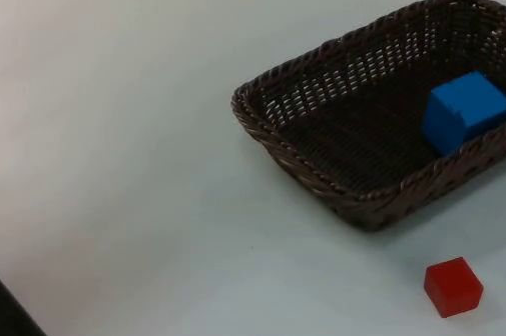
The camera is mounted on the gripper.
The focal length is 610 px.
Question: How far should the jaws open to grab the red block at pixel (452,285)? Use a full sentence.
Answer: A grasp on the red block at pixel (452,285) requires a jaw opening of about 3.8 centimetres.

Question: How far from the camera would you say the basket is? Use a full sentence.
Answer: The depth of the basket is 59.1 centimetres.

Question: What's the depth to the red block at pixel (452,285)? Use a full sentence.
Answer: Along the camera's viewing axis, the red block at pixel (452,285) is 43.9 centimetres out.

